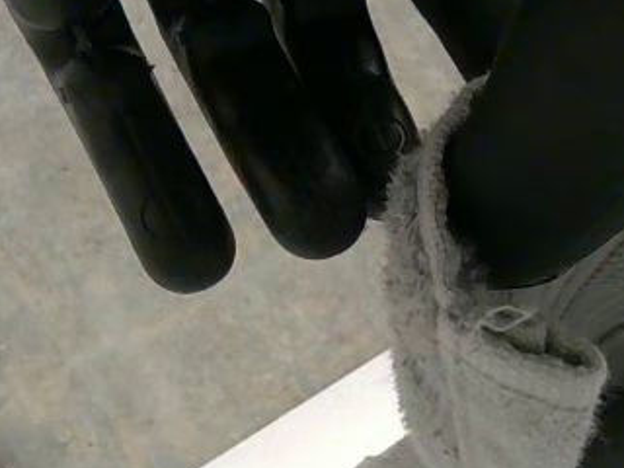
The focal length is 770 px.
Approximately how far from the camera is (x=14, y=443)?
0.654 meters

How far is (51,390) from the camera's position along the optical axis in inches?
25.69

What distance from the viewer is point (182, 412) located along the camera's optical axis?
662mm

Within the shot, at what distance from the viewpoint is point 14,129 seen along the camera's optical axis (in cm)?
63.2

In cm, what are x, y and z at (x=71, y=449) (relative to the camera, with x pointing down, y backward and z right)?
(18.0, -65.7, -19.9)

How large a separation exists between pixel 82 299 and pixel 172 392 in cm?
10.7

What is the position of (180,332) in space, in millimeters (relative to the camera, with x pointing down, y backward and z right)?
(83, -656, -108)

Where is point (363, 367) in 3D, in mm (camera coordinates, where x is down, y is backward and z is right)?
(115, -657, 45)

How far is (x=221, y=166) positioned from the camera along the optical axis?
25.38 inches

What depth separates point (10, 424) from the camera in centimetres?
65.2

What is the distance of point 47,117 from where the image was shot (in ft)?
2.076

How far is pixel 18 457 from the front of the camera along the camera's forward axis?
25.76 inches

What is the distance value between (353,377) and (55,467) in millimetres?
259

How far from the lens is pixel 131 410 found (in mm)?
659
